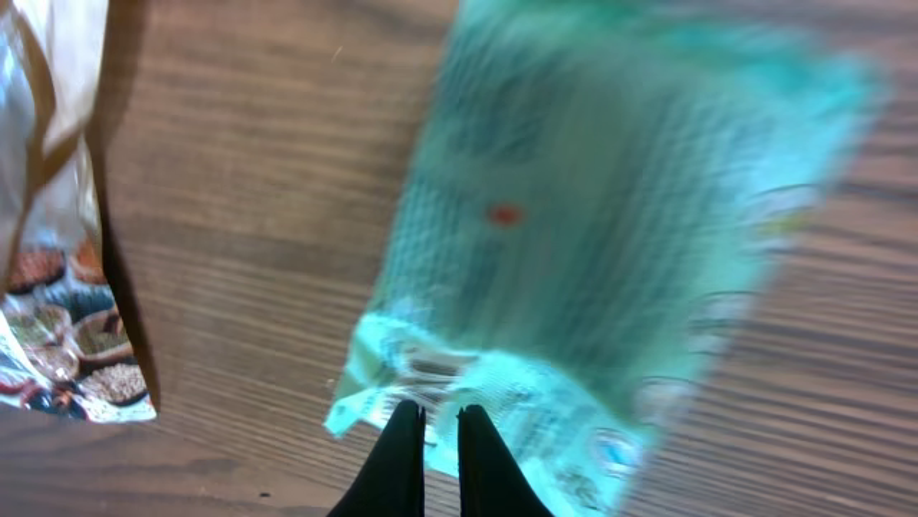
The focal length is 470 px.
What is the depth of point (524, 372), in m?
0.119
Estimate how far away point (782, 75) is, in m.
0.093
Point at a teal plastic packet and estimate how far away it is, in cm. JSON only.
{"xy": [603, 216], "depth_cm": 10.8}
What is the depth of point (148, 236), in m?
0.153
